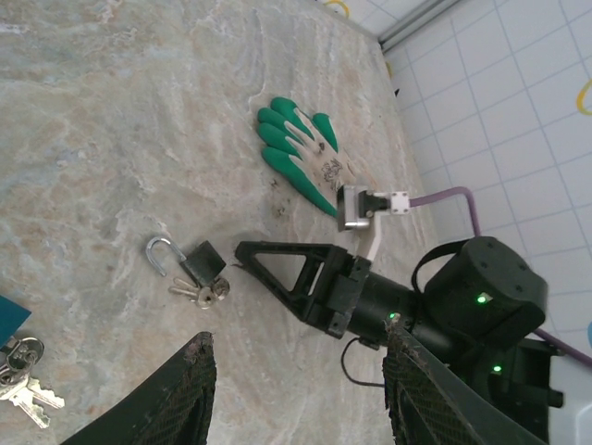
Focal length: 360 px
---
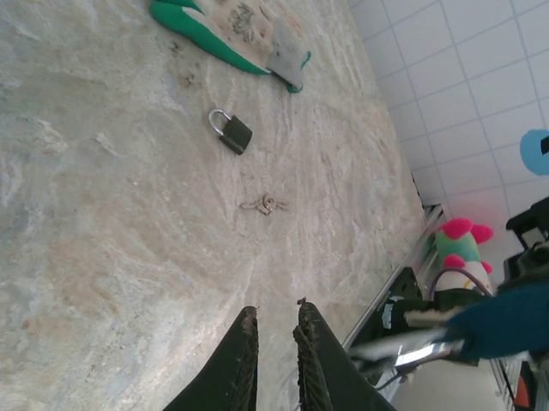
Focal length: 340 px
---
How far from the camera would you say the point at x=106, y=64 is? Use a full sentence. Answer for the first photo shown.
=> In camera coordinates, the point at x=106, y=64 has a depth of 31 centimetres.
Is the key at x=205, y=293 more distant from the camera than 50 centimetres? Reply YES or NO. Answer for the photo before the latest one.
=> NO
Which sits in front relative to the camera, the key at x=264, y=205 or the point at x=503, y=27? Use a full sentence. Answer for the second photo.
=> From the camera's viewpoint, the closer of the key at x=264, y=205 and the point at x=503, y=27 is the key at x=264, y=205.
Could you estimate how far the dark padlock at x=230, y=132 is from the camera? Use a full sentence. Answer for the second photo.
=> Measured from the camera, the dark padlock at x=230, y=132 is 34 centimetres away.
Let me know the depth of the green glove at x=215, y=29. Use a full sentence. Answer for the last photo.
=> The green glove at x=215, y=29 appears at a camera distance of 34 centimetres.
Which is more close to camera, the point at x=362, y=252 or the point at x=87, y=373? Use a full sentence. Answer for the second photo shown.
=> In the comparison between the point at x=362, y=252 and the point at x=87, y=373, the closer to the camera is the point at x=87, y=373.
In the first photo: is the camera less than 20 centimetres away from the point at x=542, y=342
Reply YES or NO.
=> NO
